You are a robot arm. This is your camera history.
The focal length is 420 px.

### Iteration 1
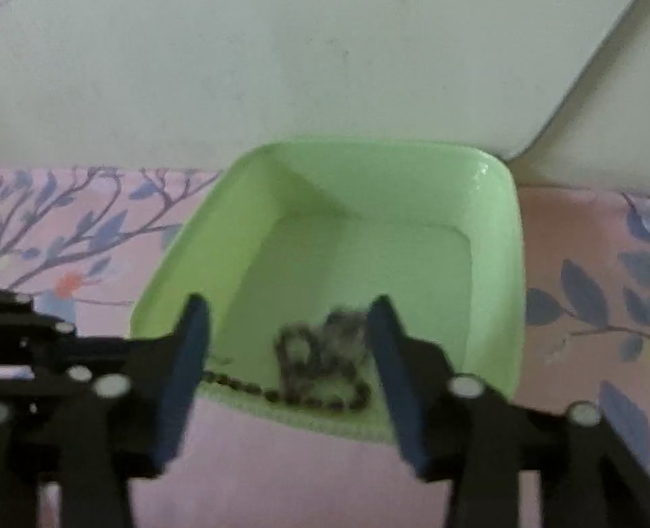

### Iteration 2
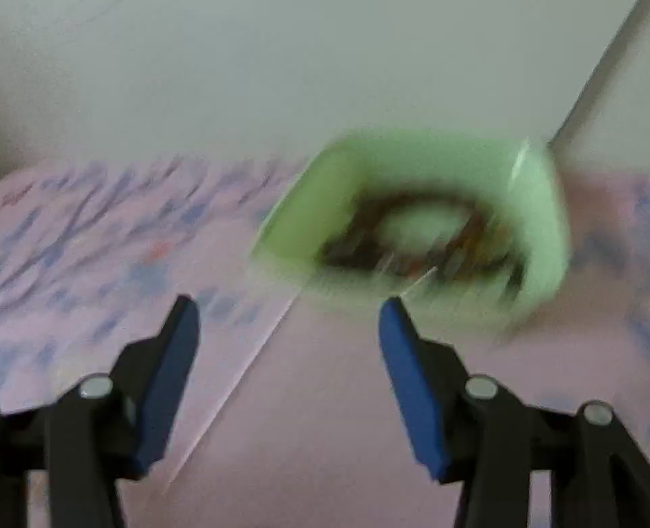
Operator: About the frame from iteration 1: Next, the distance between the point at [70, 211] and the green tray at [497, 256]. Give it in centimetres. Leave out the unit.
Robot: 36.5

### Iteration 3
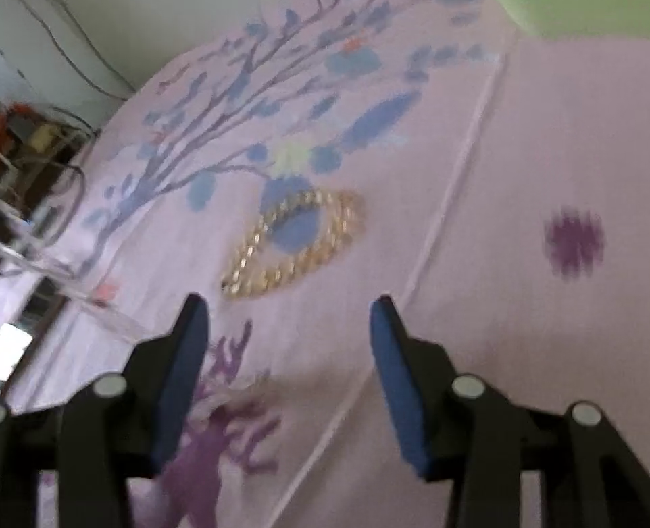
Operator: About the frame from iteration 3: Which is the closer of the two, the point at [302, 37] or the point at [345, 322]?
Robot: point at [345, 322]
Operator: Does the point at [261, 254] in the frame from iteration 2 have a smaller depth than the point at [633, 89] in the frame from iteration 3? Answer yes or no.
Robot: no
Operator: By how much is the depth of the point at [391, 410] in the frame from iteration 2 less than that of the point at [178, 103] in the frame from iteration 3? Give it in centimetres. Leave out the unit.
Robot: 25.1
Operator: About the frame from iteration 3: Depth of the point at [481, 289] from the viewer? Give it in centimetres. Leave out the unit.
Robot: 14.6
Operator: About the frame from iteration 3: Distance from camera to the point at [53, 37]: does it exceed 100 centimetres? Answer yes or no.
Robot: no
